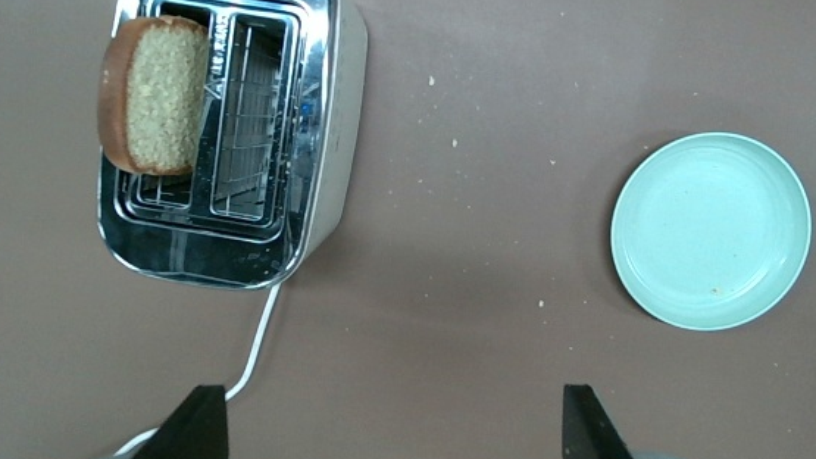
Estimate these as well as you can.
Q: L/R offset to the toaster at pixel (x=325, y=133) from the tips?
[A] right by 0.065 metres [B] left by 0.065 metres
A: B
Q: End effector frame, image vertical: up or down toward the toaster at pixel (x=325, y=133)?
[A] down [B] up
A: B
